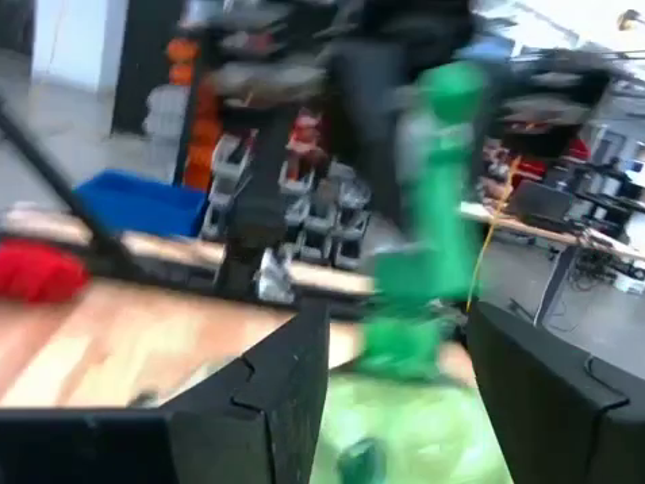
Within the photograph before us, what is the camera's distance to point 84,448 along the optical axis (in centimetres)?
3.7

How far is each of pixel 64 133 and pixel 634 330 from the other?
5001 millimetres

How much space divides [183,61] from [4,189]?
1.291 meters

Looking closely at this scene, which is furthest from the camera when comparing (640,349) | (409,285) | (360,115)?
(640,349)

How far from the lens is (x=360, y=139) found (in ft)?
0.579

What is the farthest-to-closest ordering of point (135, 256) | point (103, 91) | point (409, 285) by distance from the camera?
point (103, 91), point (135, 256), point (409, 285)

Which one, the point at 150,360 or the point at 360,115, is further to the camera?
the point at 150,360

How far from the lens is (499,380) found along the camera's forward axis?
85 millimetres

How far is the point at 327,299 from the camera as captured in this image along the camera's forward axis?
26.85 inches

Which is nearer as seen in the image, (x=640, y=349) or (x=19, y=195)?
(x=19, y=195)

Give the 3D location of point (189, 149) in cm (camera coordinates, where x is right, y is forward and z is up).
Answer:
(-74.3, 253.2, 52.5)

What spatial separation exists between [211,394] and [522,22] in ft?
17.421

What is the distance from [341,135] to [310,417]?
0.134 m

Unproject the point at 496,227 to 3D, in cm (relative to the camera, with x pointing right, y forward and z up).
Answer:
(93.2, 226.9, 7.6)

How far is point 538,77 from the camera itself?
0.648 ft

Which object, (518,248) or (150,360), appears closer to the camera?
(150,360)

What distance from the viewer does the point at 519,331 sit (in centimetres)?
8.3

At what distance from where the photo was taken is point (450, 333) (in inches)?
27.19

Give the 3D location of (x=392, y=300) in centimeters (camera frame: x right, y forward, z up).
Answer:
(2.5, 15.5, -2.1)

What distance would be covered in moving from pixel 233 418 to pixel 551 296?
318.2 centimetres

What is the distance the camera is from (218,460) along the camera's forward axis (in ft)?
0.144

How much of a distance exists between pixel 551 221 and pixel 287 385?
9.069 feet

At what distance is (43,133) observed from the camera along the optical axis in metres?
3.644
